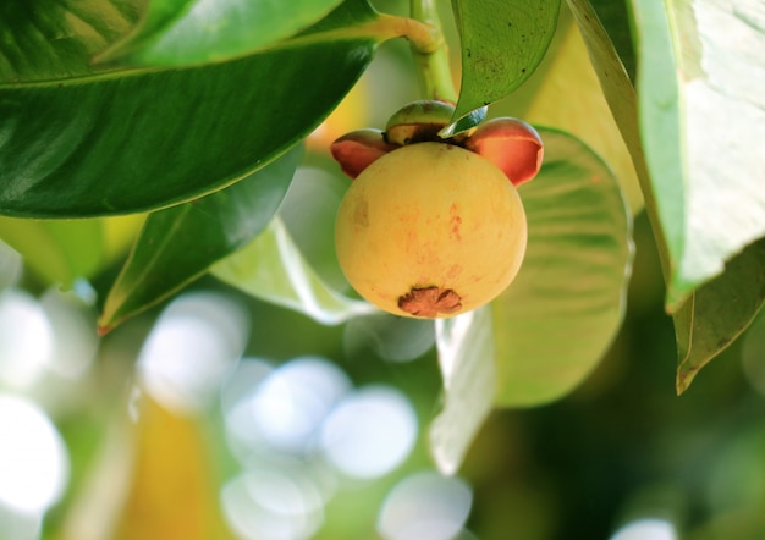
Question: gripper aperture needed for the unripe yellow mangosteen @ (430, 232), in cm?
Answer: 5.1 centimetres.

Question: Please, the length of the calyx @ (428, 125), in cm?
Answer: 5.7 centimetres.

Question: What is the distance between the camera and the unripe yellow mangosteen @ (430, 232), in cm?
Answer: 40.8 centimetres.

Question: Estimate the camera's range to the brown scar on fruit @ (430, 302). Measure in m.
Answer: 0.419 metres.

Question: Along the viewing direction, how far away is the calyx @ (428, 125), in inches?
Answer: 17.1 inches.

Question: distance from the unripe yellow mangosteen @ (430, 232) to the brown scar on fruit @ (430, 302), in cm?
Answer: 2.2 centimetres.

